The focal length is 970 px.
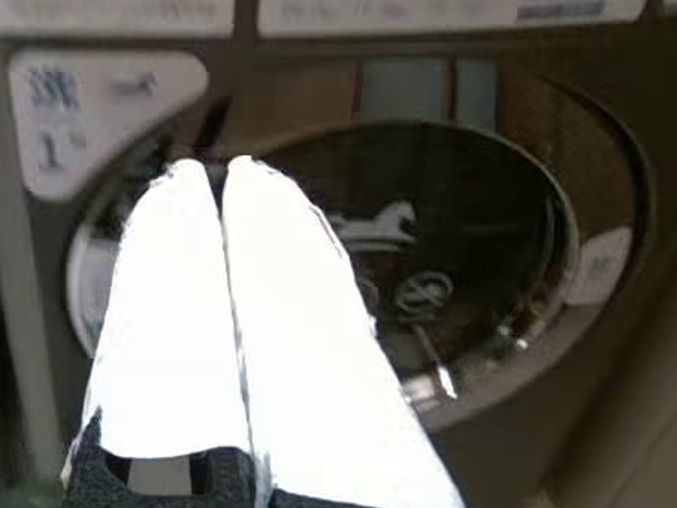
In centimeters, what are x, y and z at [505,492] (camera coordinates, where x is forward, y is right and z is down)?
(134.2, 20.7, 30.7)

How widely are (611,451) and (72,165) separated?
2.818ft

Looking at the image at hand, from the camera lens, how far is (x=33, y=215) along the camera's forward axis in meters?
0.82

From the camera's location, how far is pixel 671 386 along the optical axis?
1225 millimetres

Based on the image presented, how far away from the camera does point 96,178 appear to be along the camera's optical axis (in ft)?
2.60

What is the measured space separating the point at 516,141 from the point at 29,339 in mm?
505

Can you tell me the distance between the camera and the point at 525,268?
102.5 cm

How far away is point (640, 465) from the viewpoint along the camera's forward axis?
4.369ft

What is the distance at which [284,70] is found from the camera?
73.9 centimetres

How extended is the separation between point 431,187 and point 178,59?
28.3 cm

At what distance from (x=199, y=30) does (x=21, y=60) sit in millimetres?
134

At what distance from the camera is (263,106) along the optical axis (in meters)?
0.77

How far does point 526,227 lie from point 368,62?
0.30 metres

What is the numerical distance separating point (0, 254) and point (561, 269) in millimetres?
544

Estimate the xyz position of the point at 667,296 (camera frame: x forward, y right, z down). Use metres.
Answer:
(1.182, 0.354, 0.046)

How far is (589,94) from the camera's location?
0.84 meters

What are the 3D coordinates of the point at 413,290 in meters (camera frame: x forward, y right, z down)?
(1.001, 0.068, 0.035)

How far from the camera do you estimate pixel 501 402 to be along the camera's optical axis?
114.6 centimetres
